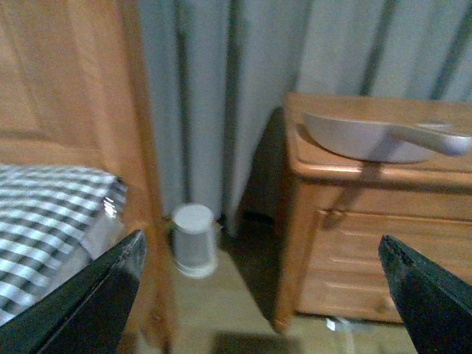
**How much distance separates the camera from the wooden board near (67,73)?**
About 36.0 cm.

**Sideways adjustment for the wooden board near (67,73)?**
Left 21.6 cm.

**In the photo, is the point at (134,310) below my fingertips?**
Yes.

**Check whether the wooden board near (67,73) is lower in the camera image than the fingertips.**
No.

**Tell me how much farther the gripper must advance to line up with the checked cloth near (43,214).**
About 18.0 cm.

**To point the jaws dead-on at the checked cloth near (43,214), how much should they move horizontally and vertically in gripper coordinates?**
Left 21.7 cm, down 12.1 cm.

